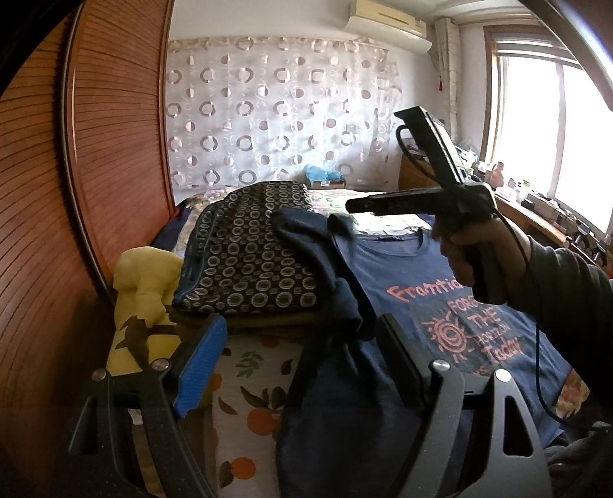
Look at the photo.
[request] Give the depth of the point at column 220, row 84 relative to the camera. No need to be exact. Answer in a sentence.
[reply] From where the picture was taken, the point at column 220, row 84 is about 144 centimetres away.
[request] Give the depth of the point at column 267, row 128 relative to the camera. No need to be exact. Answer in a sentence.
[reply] From where the picture was taken, the point at column 267, row 128 is about 173 centimetres away.
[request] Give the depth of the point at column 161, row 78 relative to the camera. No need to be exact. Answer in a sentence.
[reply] From where the picture was taken, the point at column 161, row 78 is about 73 centimetres away.
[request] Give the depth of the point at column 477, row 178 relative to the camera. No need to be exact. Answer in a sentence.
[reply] From where the picture was taken, the point at column 477, row 178 is about 144 centimetres away.
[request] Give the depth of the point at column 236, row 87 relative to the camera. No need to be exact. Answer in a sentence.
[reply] From where the picture was taken, the point at column 236, row 87 is about 149 centimetres away.
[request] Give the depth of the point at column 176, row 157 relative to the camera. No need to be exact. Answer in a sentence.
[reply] From where the picture was taken, the point at column 176, row 157 is about 168 centimetres away.
